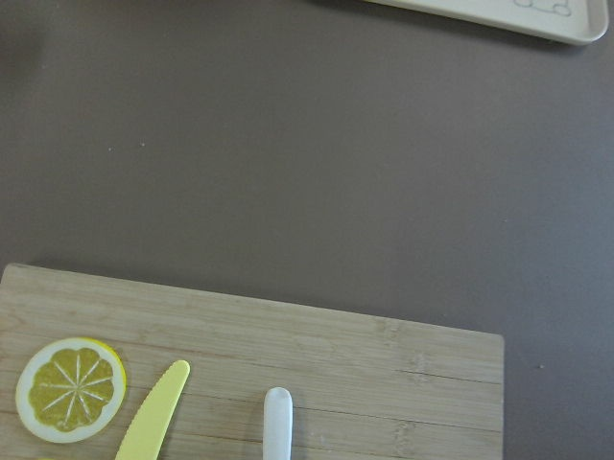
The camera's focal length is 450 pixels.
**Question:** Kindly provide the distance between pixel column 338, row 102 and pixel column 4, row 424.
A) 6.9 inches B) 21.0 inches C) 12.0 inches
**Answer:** C

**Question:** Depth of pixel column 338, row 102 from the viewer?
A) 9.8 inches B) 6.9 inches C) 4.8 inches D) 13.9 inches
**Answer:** D

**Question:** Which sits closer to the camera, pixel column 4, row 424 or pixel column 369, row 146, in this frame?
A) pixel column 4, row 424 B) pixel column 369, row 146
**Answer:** A

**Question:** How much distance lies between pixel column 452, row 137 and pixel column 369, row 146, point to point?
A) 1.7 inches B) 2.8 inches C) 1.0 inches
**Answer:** B

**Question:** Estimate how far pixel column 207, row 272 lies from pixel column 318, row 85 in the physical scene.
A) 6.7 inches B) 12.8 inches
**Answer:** A

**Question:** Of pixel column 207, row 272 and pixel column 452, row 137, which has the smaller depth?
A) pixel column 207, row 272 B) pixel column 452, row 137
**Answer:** A

